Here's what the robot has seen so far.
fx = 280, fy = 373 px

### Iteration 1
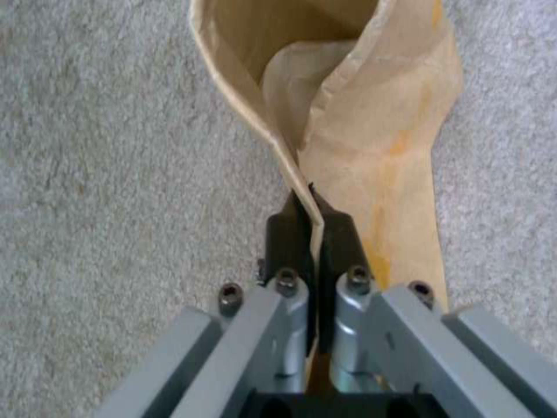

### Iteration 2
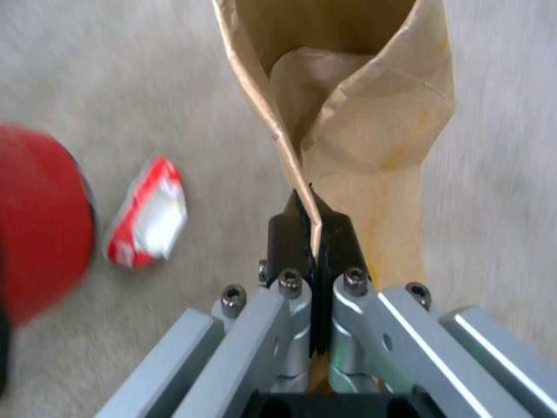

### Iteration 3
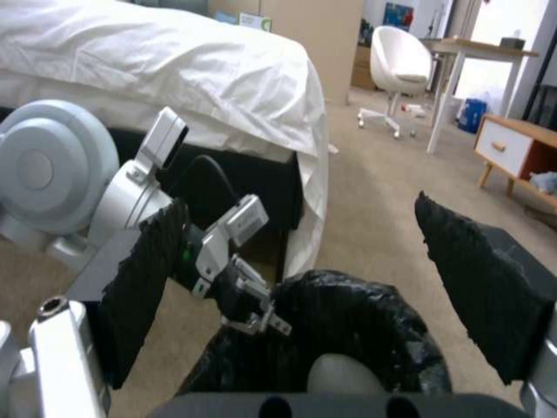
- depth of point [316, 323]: 12 in
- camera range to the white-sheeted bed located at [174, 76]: 27 in
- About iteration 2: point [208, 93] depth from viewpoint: 24 in
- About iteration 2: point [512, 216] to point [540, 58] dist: 12 in
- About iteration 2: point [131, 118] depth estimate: 23 in
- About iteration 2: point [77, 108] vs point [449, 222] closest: point [449, 222]
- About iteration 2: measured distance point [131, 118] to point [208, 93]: 6 in
